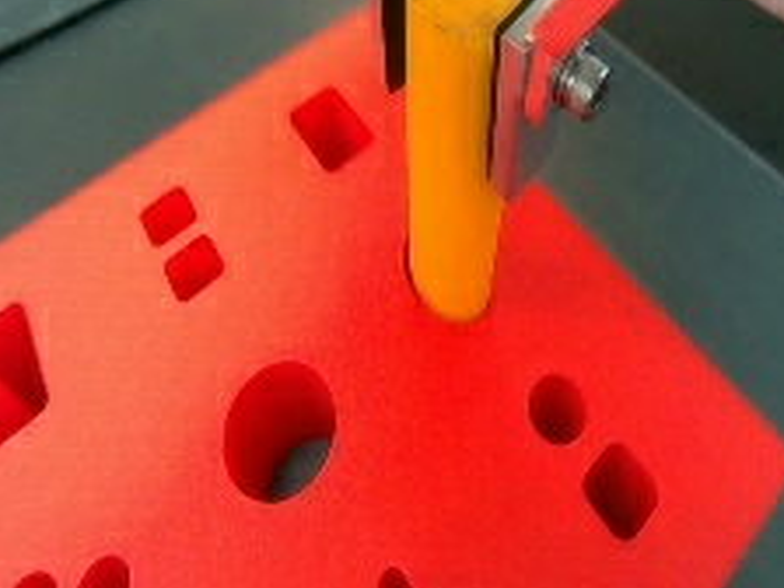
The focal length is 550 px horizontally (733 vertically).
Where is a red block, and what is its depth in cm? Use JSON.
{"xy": [554, 481], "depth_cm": 16.3}
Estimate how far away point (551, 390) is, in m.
0.182
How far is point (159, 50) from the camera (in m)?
0.339
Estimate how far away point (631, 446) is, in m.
0.166
